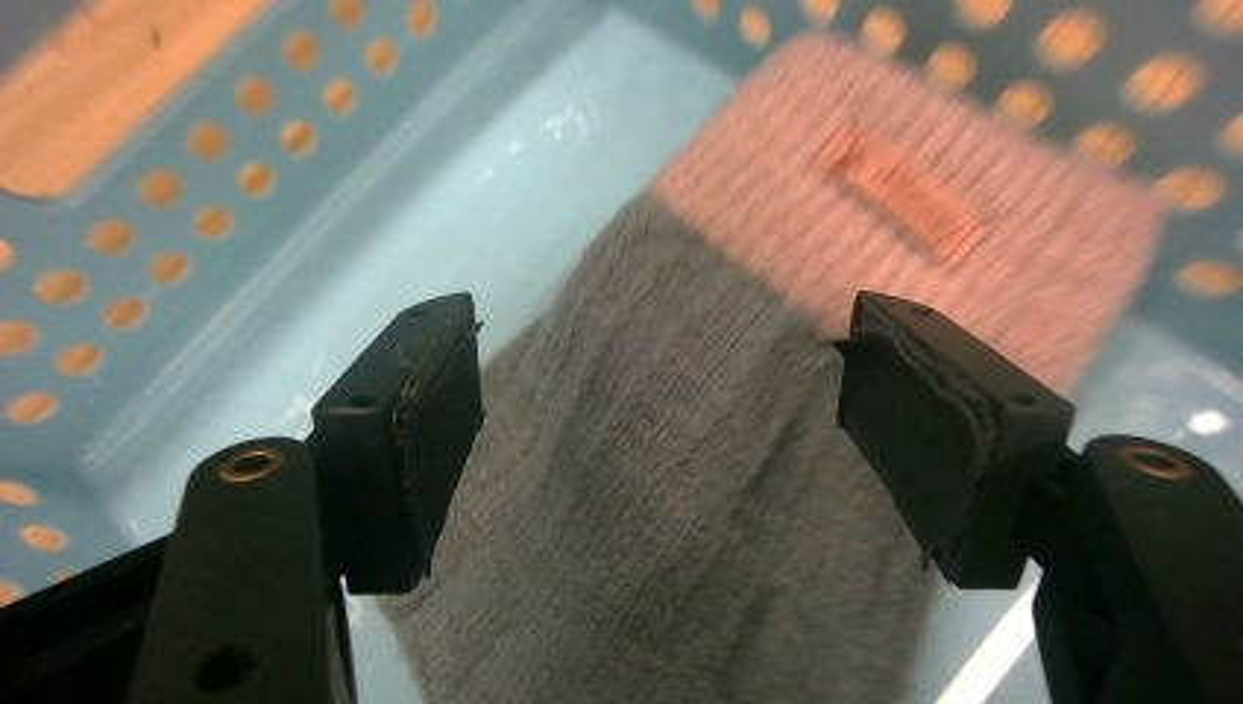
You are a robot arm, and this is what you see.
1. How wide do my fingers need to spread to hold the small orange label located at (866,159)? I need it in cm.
1.1 centimetres
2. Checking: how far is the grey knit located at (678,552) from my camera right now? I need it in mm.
114 millimetres
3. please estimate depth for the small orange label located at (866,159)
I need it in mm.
115 millimetres
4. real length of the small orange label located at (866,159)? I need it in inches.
1.2 inches
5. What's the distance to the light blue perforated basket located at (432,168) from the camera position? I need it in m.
0.176 metres
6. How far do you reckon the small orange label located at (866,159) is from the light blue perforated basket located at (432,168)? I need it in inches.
4.6 inches
